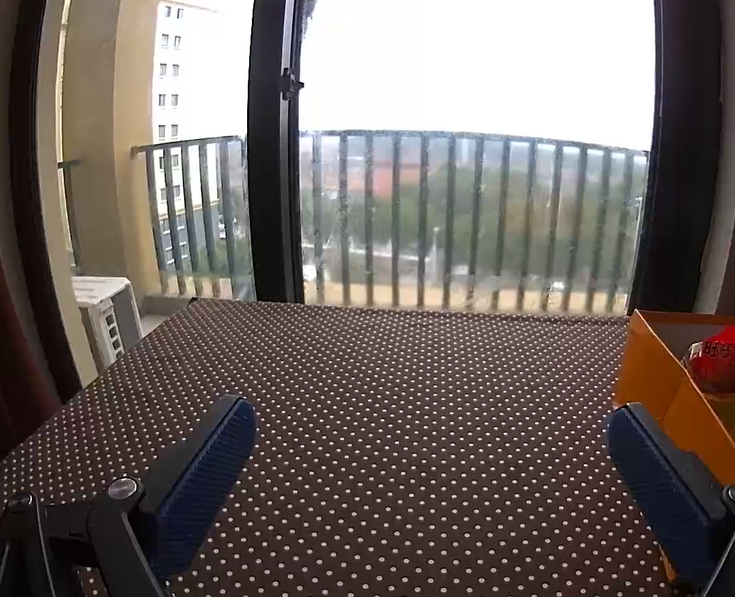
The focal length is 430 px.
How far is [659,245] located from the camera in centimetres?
68.8

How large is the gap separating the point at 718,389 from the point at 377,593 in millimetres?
304

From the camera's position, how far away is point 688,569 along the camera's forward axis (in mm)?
51

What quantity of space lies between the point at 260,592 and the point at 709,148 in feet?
2.969

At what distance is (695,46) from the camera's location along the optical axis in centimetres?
51.0

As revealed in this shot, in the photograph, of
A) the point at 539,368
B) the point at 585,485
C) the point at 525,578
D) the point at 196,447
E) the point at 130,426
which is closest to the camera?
the point at 196,447

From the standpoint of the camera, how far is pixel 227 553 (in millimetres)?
260

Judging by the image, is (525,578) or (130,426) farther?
(130,426)

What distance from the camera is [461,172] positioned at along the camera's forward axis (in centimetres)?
76.5

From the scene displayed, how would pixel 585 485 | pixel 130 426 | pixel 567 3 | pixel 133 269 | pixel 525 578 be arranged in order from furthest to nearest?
pixel 133 269
pixel 567 3
pixel 130 426
pixel 585 485
pixel 525 578

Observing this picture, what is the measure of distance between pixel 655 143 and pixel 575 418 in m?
0.589

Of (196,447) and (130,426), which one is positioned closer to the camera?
(196,447)

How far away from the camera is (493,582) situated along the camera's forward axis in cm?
23.0

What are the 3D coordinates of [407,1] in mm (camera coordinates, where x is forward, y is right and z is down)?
(644, 54, -536)

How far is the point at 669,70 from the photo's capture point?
55.9 cm

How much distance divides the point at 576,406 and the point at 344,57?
68.9 centimetres

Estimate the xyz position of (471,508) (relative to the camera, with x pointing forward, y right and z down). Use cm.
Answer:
(29.6, 7.4, 16.3)

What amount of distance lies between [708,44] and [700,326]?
594 millimetres

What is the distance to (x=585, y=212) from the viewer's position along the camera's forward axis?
750 mm

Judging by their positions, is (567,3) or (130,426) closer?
(130,426)

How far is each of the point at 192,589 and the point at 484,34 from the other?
2.815ft

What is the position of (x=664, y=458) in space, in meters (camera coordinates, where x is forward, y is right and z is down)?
(0.070, 0.061, 0.035)

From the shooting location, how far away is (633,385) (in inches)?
13.01
